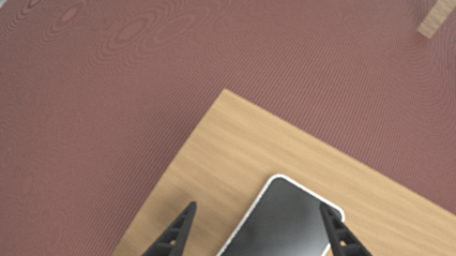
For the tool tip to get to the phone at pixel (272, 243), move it 0.011 metres right, 0.035 metres down and 0.001 metres back.
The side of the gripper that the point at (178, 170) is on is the left.
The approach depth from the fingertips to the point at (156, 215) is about 0.013 metres.
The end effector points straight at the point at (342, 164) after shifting 0.071 metres right and 0.005 metres up.
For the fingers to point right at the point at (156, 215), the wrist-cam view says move down.
